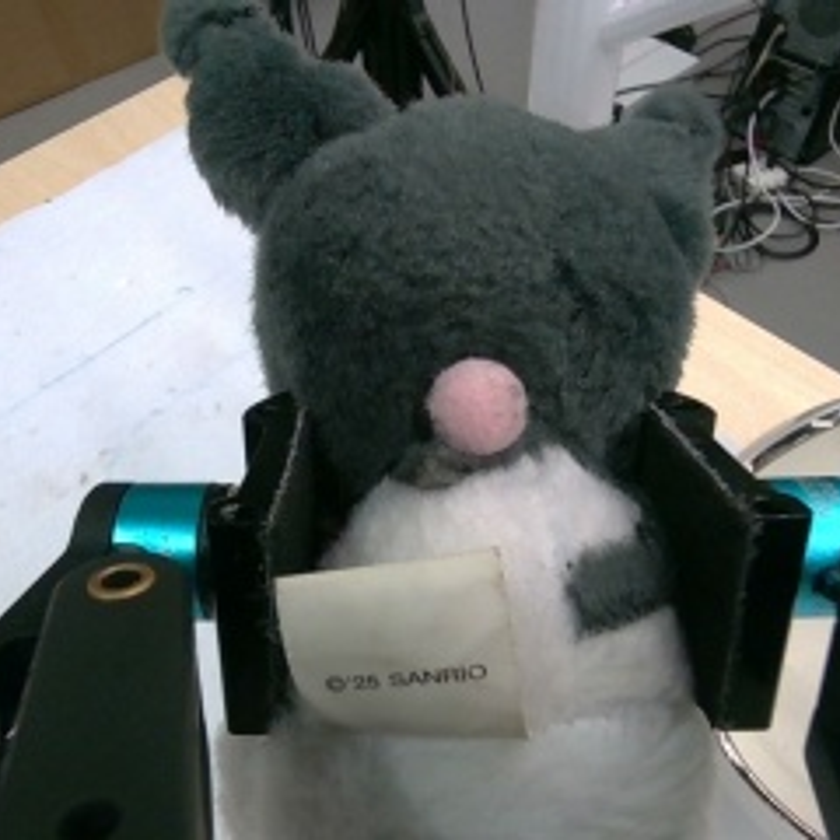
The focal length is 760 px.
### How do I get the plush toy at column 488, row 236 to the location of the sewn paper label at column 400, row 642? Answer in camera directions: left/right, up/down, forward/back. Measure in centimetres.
0.9 cm left, 3.9 cm down and 1.0 cm back.

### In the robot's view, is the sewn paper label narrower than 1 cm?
Nope.

